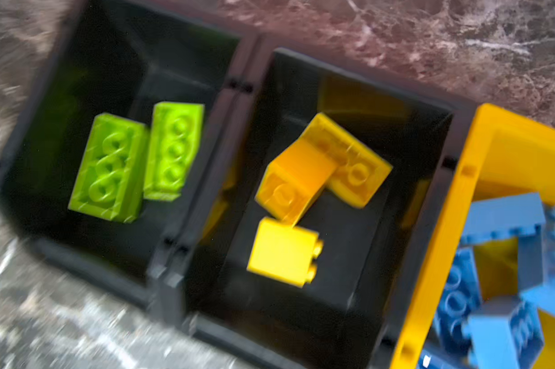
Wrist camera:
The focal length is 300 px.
Treating the image as a 2D array with row 0 at the bottom, is the green brick at (108, 186) in a higher-numbered row than the yellow brick at (285, 252)?
yes
In the picture, if the yellow brick at (285, 252) slid a little to the left, would the sideways gap between the yellow brick at (285, 252) and the green brick at (108, 186) widen?
no
